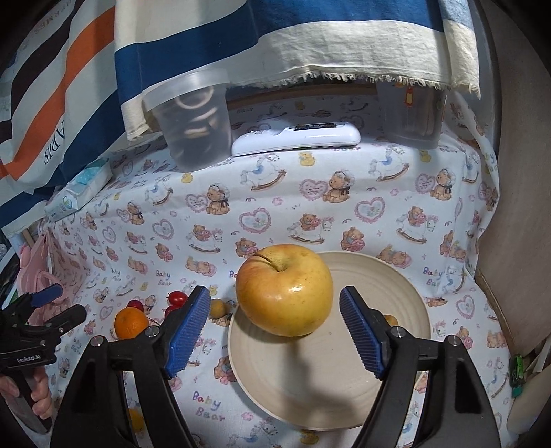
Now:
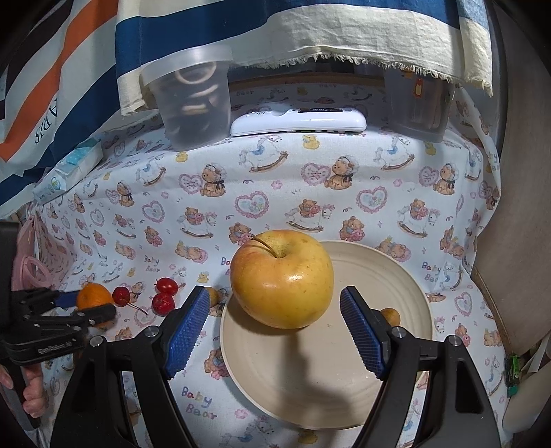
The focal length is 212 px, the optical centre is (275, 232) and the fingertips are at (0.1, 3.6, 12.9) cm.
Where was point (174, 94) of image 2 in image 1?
[176, 120]
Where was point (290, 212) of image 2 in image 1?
[291, 226]
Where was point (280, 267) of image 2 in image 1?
[279, 280]
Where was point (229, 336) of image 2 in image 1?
[236, 344]
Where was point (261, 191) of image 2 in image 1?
[263, 208]
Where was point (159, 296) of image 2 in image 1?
[171, 308]
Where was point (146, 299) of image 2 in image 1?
[158, 312]
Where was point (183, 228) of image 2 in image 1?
[191, 244]
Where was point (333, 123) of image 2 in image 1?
[327, 139]
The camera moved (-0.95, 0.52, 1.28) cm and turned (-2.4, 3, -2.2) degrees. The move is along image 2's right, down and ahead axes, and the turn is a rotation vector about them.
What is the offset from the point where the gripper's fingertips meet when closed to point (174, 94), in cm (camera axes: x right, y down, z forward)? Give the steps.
In image 1: (176, 120)
Lens distortion: too large to triangulate
Estimated depth ≈ 15.8 cm
Right of the camera ≈ -9.9 cm
Down from the camera ≈ -13.5 cm
From the fingertips = (right, down, depth) - fingertips = (-9.9, -13.5, 15.8) - (0.1, 3.6, 12.9) = (-10.0, -17.1, 2.9) cm
Between the fingers? no
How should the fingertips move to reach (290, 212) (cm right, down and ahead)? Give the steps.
In image 1: (291, 226)
Lens distortion: too large to triangulate
Estimated depth ≈ 22.8 cm
Right of the camera = (x - centre x) * depth / focal length = (290 - 275) * 22.8 / 212 = 1.6 cm
Down from the camera = (y - centre y) * depth / focal length = (212 - 232) * 22.8 / 212 = -2.2 cm
From the fingertips = (right, down, depth) - fingertips = (1.6, -2.2, 22.8) - (0.1, 3.6, 12.9) = (1.5, -5.8, 9.9) cm
Between the fingers? no
